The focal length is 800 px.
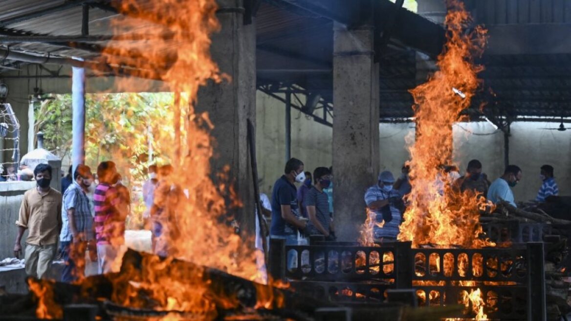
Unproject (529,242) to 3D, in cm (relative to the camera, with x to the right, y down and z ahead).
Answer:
(194, 66, 641)

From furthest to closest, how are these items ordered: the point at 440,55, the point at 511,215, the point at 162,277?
the point at 440,55 > the point at 511,215 > the point at 162,277

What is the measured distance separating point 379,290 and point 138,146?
20869 millimetres

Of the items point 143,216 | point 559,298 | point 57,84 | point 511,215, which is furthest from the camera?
point 57,84

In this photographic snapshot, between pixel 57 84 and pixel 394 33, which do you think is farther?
pixel 57 84

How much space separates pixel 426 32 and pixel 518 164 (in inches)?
582

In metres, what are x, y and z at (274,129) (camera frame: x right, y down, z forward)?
(-0.37, -1.09, 28.27)

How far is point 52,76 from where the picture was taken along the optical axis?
23.6m

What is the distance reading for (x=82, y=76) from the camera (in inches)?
654

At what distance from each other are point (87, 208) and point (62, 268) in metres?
3.03

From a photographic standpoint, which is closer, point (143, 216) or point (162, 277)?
point (162, 277)

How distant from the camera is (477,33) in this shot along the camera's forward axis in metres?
16.7

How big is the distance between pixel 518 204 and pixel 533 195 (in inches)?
466

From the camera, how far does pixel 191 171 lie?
8414mm

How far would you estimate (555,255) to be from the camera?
896cm

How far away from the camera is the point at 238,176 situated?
8.32 meters

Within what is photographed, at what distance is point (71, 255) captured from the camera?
10.6 meters

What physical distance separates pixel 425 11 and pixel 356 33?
209 inches

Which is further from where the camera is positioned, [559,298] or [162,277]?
[559,298]

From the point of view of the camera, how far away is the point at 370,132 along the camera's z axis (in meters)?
12.1

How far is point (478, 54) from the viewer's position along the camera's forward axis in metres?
16.7

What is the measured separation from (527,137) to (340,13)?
699 inches

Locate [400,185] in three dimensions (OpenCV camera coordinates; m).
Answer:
(1.97, 0.43, 13.74)
